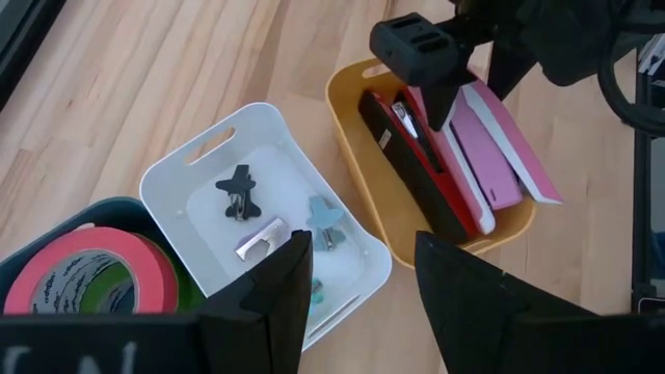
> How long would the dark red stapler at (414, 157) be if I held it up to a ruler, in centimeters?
17.6 cm end to end.
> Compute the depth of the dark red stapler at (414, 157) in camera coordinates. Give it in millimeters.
Roughly 329 mm from the viewpoint.
